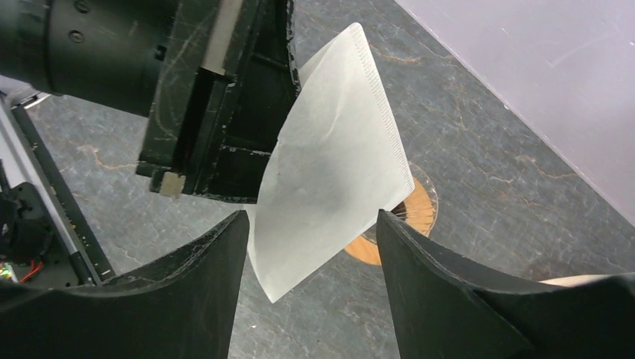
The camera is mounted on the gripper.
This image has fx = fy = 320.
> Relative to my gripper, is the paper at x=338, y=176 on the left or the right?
right
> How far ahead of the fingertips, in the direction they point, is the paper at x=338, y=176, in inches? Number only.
1.1
